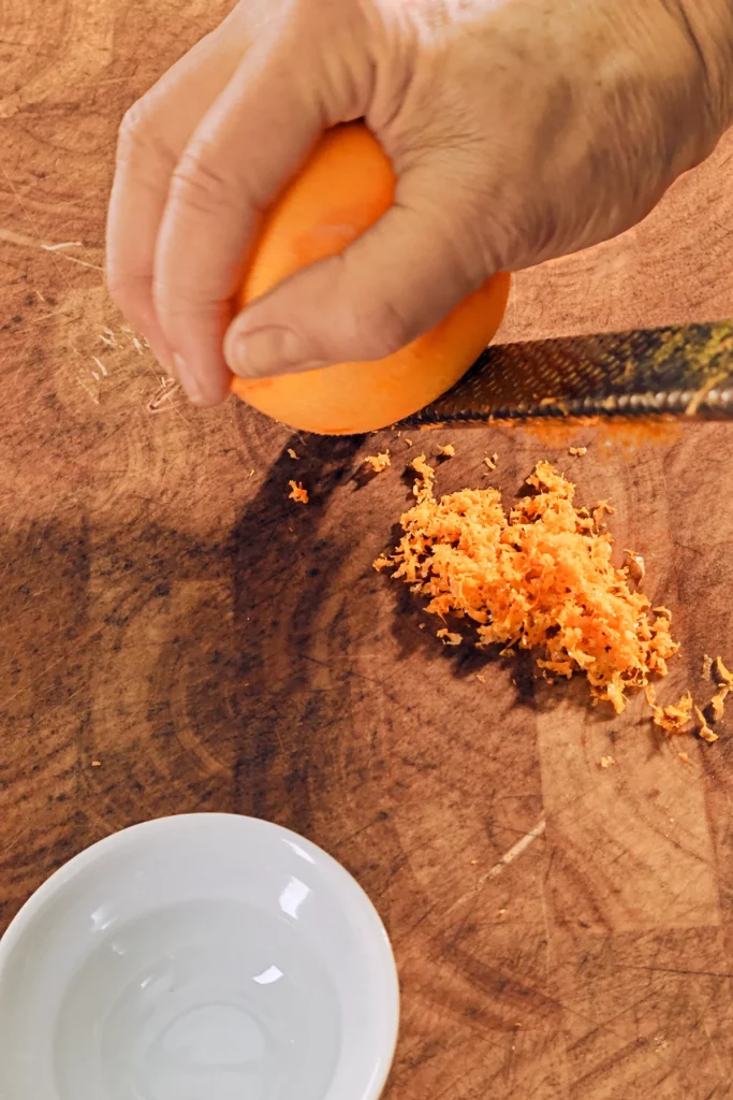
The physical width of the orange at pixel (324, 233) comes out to 66 mm.
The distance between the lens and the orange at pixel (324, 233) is 315 mm.
